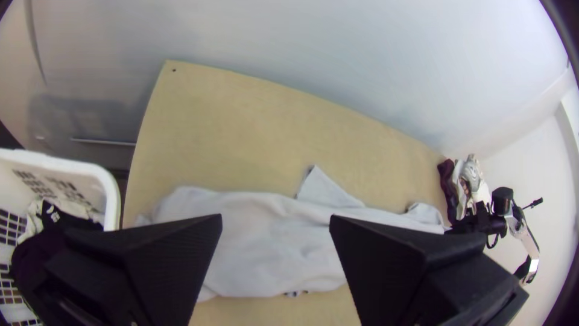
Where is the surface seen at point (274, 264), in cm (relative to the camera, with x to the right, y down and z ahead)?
(0.0, 14.0, 27.6)

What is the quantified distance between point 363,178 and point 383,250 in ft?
1.296

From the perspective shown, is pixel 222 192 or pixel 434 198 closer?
pixel 222 192

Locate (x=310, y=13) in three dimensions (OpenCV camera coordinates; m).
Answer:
(0.062, -0.269, 0.289)

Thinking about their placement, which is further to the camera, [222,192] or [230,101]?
[230,101]

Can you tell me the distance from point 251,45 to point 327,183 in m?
0.299

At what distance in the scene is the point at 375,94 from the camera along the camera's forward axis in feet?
1.653

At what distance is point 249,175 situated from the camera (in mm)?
313

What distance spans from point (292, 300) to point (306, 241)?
0.096 m

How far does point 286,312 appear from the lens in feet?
0.831

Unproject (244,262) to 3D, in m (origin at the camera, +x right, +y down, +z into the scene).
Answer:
(-0.041, 0.130, 0.259)

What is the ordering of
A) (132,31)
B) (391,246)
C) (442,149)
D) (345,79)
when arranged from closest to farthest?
1. (391,246)
2. (132,31)
3. (345,79)
4. (442,149)

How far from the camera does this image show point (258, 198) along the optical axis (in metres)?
0.304

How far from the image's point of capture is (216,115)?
0.327m

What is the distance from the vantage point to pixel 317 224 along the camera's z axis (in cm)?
33.2

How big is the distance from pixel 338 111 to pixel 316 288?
38.3 centimetres

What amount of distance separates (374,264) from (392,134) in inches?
24.09

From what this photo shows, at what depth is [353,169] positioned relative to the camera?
1.372 feet

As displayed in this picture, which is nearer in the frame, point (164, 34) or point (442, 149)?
point (164, 34)

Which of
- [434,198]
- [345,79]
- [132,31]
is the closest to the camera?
[132,31]

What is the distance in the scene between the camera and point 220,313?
21.8 centimetres

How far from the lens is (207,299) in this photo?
0.219 m

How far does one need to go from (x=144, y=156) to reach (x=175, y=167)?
50 mm
